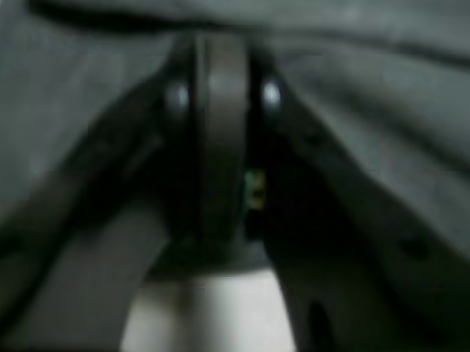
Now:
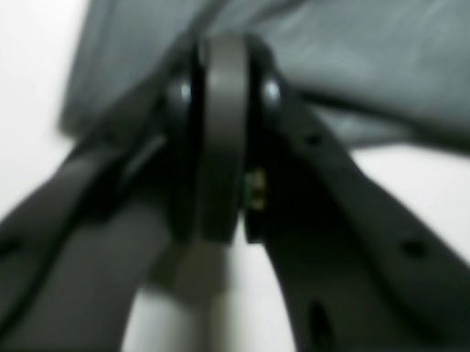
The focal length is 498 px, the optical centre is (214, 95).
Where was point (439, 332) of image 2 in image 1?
on the gripper
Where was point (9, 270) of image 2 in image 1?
on the gripper
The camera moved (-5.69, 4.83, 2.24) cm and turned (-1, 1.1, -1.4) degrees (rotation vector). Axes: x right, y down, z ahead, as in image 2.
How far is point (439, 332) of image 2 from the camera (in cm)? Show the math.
Match in image 1: it moves with the camera, so can't triangulate
Estimated depth ≈ 5.1 cm
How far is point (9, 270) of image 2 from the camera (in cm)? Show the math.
Match in image 1: it moves with the camera, so can't triangulate
Estimated depth ≈ 5.9 cm
